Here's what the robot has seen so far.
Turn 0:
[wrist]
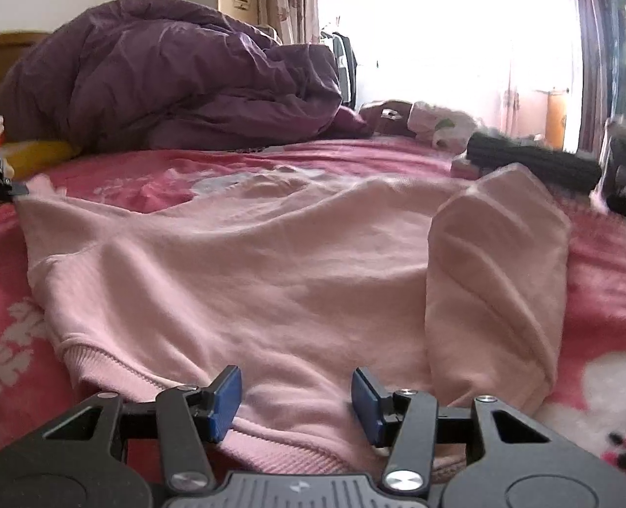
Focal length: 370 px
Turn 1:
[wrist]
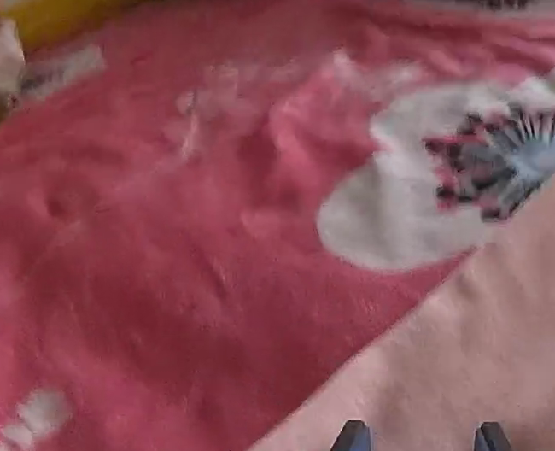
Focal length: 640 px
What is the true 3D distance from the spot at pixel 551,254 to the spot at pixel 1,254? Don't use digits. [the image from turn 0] four hundred ninety-five millimetres
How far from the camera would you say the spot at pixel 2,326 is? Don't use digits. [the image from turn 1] two hundred eighty-four millimetres
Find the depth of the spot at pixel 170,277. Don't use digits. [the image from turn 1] two hundred seventy-nine millimetres
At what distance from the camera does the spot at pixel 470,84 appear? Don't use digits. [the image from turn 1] three hundred eighty-three millimetres
